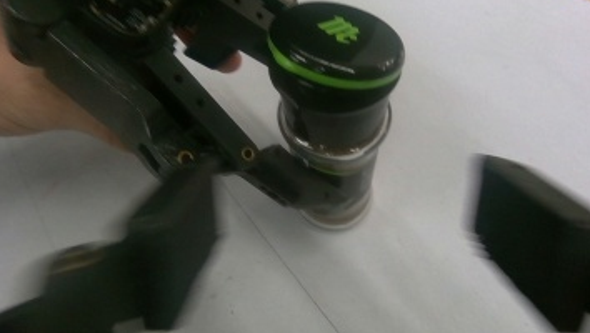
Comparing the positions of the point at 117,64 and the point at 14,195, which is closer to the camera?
the point at 117,64

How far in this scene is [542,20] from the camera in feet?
0.83

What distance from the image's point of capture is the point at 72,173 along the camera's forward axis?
0.22m

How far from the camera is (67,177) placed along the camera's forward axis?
0.722 ft

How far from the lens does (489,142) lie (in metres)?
0.21

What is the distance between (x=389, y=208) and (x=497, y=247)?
11.4 centimetres

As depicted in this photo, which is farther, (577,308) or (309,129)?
(309,129)

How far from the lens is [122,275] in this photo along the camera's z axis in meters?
0.06

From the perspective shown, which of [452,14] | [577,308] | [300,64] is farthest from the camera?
[452,14]

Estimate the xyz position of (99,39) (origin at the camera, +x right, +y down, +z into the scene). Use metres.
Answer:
(-0.054, -0.036, 0.102)

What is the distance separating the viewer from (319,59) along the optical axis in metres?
0.10

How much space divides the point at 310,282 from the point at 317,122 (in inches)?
3.83

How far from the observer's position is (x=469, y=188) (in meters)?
0.20

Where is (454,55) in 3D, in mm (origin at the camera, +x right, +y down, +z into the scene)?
(111, -77, 244)

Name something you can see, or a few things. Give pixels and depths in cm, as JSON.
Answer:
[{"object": "black lid", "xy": [337, 39], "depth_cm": 10.4}]

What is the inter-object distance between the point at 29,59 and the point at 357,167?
4.22 inches

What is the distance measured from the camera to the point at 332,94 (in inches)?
3.99

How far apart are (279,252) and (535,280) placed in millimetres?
133
